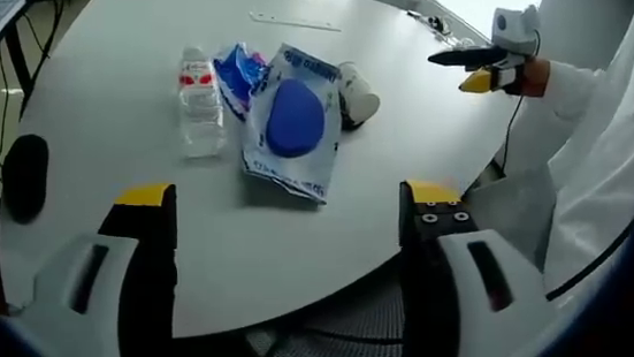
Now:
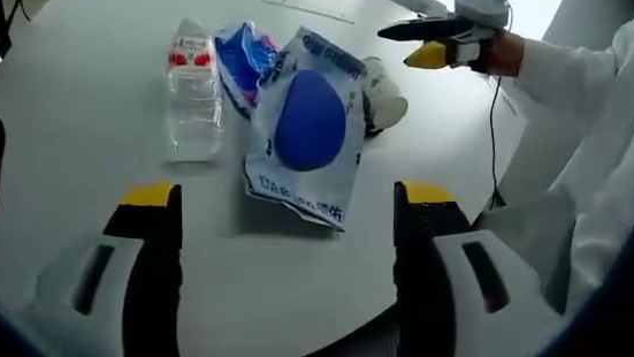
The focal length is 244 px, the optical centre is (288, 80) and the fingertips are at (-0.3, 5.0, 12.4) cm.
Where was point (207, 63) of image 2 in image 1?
[210, 81]
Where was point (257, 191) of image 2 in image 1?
[252, 171]
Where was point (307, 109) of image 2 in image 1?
[291, 110]
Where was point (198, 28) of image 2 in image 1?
[199, 53]
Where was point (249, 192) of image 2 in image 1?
[246, 172]
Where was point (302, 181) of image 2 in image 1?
[288, 165]
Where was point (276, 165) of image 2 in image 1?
[267, 153]
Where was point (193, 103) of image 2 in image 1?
[202, 111]
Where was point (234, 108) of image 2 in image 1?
[233, 114]
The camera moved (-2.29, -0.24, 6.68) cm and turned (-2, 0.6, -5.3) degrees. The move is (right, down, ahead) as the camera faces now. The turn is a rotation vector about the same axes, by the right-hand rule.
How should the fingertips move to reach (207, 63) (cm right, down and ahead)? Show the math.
In image 1: (210, 81)
Lens distortion: small
Corrected for the turn = (210, 81) rotated by (2, -0.6, 5.3) degrees = (208, 65)
Shift in y = 65 − 63 = 2 px, too small to triangulate
Depth by eye ≈ 21.3 cm
Right of the camera ≈ -7.4 cm
Down from the camera ≈ -1.5 cm
Offset = (right, down, depth) − fingertips = (-7.4, -1.5, 21.3) − (-0.3, 5.0, 12.4) = (-7.1, -6.5, 8.9) cm
Between the fingers? no
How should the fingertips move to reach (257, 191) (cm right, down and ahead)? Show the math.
In image 1: (252, 171)
Lens distortion: too large to triangulate
Depth by eye ≈ 15.9 cm
Right of the camera ≈ -2.2 cm
Down from the camera ≈ 7.9 cm
Offset = (right, down, depth) − fingertips = (-2.2, 7.9, 15.9) − (-0.3, 5.0, 12.4) = (-1.9, 2.9, 3.5) cm
Between the fingers? no
